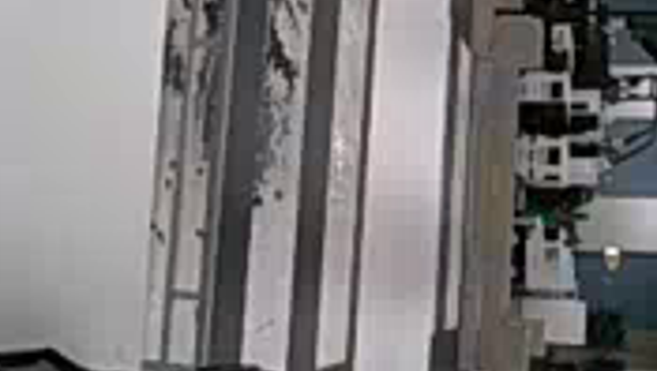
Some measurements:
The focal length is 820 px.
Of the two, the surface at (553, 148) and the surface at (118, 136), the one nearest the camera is the surface at (118, 136).
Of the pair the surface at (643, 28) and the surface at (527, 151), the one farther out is the surface at (527, 151).
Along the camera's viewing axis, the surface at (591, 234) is eight hundred ninety-four centimetres out.
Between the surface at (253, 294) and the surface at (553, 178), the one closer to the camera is the surface at (253, 294).
